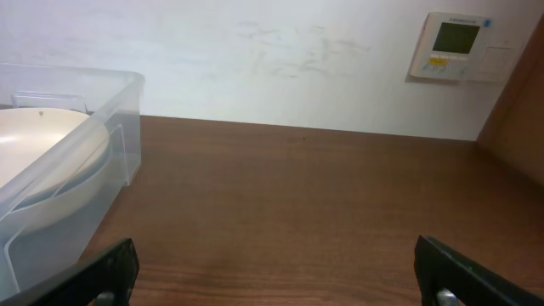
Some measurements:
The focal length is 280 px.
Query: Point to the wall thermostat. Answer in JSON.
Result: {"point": [457, 45]}
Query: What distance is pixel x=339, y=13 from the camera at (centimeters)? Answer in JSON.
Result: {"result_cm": 53.3}
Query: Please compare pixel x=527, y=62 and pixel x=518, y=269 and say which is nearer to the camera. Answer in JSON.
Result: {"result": "pixel x=518, y=269"}
